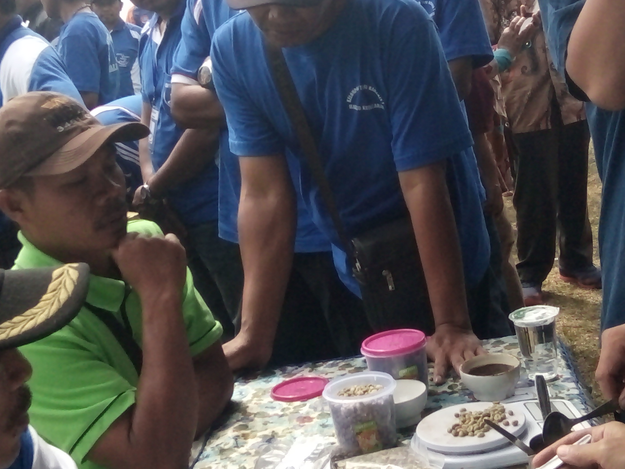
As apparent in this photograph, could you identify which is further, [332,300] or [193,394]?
[332,300]

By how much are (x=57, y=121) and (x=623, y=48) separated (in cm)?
126

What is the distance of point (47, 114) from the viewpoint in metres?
2.21

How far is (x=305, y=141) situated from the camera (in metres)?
2.62

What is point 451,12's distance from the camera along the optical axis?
12.9ft

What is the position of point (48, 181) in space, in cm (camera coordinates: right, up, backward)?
(-59, 12, -217)

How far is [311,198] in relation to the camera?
2748mm

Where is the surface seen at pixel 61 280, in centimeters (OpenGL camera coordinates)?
(-42, -8, -163)

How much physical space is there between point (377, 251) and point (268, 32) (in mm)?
653

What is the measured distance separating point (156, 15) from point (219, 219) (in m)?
1.21

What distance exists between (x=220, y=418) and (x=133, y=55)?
15.5 ft

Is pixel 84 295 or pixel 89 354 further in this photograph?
pixel 89 354

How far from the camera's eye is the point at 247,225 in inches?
109

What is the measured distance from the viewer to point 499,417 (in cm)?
191

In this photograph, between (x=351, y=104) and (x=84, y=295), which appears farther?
(x=351, y=104)

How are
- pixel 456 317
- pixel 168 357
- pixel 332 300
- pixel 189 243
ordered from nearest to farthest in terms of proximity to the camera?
pixel 168 357 → pixel 456 317 → pixel 332 300 → pixel 189 243

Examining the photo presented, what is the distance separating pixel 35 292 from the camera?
1.56m

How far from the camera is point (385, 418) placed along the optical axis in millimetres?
1946

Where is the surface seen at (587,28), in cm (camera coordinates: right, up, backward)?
(55, 42, -190)

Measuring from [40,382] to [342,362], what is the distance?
776 millimetres

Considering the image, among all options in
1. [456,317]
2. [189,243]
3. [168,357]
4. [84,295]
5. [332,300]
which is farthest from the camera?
[189,243]

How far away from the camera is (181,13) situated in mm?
4108

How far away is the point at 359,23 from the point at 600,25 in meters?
0.84
